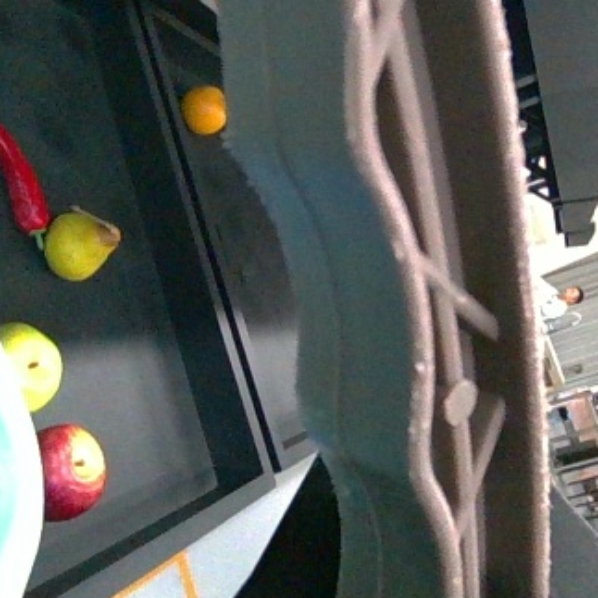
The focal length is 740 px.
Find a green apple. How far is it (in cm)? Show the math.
Pixel: (36, 358)
Edge pixels: (21, 323), (51, 398)
Size in pixels = √((51 − 21)² + (398 − 323)²) = 81 px
Actual size ≈ 6.9 cm
Distance from the camera = focal length × actual size / size in pixels = 740 × 6.9 / 81 = 63.0 cm
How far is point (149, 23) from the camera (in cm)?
107.2
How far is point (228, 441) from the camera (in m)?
0.940
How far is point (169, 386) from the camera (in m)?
0.911
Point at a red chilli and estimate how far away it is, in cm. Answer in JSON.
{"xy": [32, 213], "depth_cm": 72.8}
